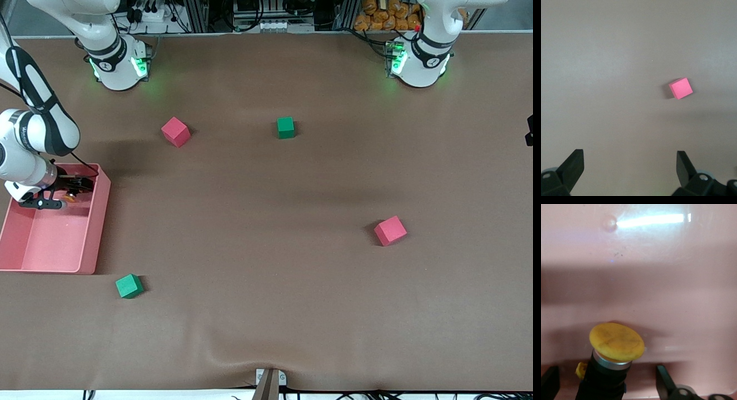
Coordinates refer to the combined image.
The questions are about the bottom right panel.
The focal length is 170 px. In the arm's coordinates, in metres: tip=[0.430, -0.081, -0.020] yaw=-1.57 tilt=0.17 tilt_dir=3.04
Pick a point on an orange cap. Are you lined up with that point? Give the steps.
Orange cap: pixel (616, 342)
Going straight down, the gripper lands at: (607, 370)
Offset right in the image ≈ 0.010 m
Offset up in the image ≈ 0.048 m
Image right, in the arm's axes = (cos(yaw), sin(yaw)) = (cos(-1.57), sin(-1.57)) = (0.001, -1.000)
Image up, in the arm's axes = (-sin(yaw), cos(yaw)) = (1.000, 0.001)
Move = offset right * image right + offset up * image up = 0.010 * (0.001, -1.000) + 0.048 * (1.000, 0.001) = (0.048, -0.010) m
Target = tip + move = (0.430, -0.081) + (0.048, -0.010) = (0.478, -0.091) m
Distance to move = sqrt(0.048^2 + (-0.010)^2) = 0.049 m
Lined up (within 0.02 m)? 0.049 >= 0.02, so no
